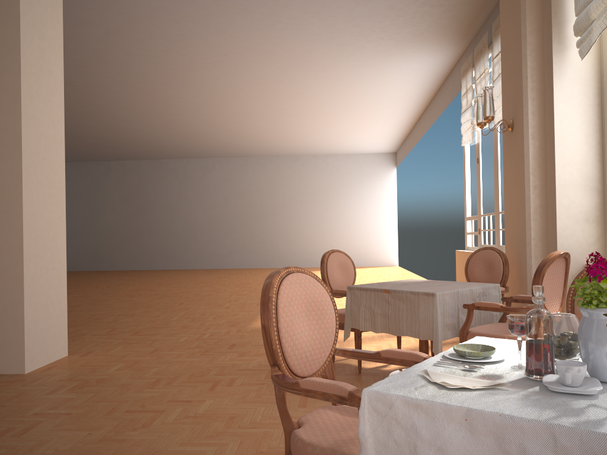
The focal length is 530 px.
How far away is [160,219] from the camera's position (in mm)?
19049

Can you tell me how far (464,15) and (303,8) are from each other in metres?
2.19

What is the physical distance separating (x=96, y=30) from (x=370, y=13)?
12.5 ft

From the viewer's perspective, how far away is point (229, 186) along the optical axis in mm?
18881

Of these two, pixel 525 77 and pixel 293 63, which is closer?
pixel 525 77

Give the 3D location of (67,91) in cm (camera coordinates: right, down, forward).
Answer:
(-463, -279, 1029)

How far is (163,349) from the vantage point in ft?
16.4

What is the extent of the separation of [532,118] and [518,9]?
2.98ft

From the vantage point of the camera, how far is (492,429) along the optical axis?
1.04m

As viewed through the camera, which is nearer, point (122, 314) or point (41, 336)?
point (41, 336)

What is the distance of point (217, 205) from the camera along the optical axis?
62.0 feet

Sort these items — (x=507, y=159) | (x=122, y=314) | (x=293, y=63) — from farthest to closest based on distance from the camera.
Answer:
(x=293, y=63), (x=122, y=314), (x=507, y=159)

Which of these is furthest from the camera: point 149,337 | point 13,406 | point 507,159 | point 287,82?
point 287,82

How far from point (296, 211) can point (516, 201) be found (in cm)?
1448

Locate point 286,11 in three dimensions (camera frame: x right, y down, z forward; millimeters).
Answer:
(-221, -2905, 6864)

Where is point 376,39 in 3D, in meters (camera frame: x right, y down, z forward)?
(1.10, -2.92, 7.91)

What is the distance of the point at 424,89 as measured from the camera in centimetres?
1060

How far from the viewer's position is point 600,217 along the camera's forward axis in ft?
12.9

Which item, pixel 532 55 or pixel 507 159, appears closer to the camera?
pixel 532 55

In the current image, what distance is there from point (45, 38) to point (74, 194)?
52.4 ft

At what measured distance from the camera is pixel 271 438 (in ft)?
8.89

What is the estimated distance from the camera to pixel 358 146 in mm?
17047

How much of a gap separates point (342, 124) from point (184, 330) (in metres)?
8.99
